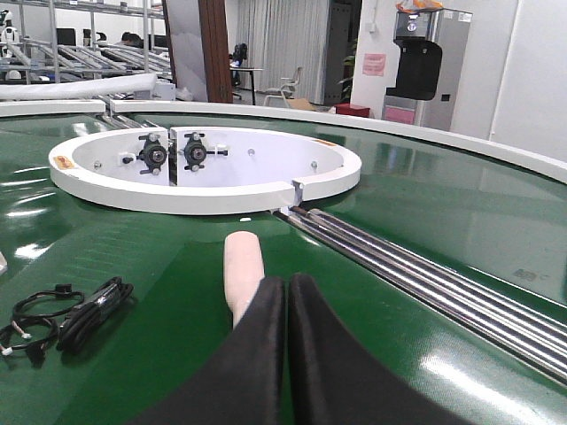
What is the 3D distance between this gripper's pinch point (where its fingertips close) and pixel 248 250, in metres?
0.33

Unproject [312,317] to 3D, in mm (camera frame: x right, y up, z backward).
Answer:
(6, -25, -92)

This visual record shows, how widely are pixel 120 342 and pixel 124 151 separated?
732 mm

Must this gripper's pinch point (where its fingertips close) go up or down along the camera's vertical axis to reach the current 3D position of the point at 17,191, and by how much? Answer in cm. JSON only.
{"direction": "up", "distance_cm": 4.0}

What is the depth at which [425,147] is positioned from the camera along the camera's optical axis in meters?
1.37

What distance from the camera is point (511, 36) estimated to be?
10.721ft

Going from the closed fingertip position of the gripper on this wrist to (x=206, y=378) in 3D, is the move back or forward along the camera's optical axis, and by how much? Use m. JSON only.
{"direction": "back", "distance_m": 0.050}

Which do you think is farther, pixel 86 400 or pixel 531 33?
pixel 531 33

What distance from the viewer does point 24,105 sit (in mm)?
1352

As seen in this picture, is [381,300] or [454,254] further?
[454,254]

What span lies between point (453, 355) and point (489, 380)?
3.7 centimetres

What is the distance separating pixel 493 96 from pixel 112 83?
9.313ft

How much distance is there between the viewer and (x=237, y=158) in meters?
1.21

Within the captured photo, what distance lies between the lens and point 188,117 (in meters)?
1.60

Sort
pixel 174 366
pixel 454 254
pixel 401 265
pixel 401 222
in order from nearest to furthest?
pixel 174 366 → pixel 401 265 → pixel 454 254 → pixel 401 222

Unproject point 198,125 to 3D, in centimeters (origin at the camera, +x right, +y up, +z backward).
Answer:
(-28.9, 24.3, -146.9)

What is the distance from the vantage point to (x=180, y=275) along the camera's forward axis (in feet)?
1.66

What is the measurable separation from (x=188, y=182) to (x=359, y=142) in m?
0.54

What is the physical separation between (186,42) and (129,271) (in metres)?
1.93

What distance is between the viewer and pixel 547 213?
82.8cm

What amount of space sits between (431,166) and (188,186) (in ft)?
2.13

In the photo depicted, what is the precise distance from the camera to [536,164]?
3.781ft

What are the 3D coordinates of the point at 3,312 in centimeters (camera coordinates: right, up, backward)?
(-26.8, -11.1, -41.9)

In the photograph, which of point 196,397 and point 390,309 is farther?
point 390,309

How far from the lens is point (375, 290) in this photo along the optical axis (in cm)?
50.7

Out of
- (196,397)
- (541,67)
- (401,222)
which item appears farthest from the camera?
(541,67)

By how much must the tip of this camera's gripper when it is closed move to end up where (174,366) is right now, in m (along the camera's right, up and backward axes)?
(-0.092, -0.111, -0.246)
